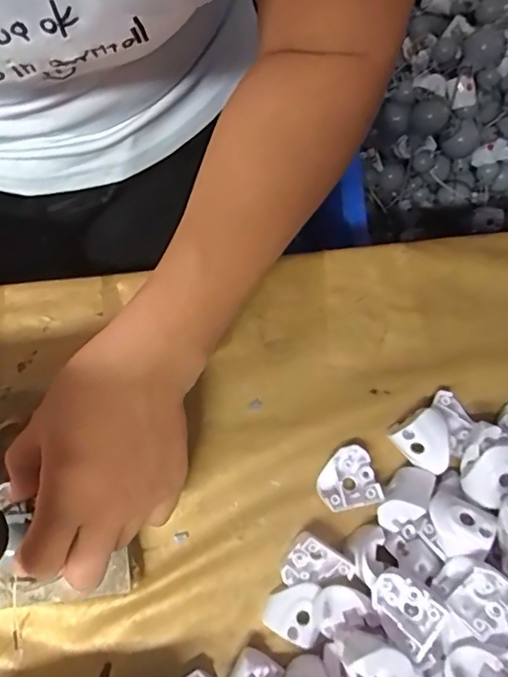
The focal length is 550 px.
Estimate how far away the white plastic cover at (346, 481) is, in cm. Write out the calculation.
Edges: (341, 446), (364, 506)
Physical span: about 3.6 cm
Span in pixels = sqrt((364 - 341)^2 + (506 - 446)^2) = 64 px
Distance = focal length * physical span / span in pixels = 550 * 3.6 / 64 = 30.9 cm
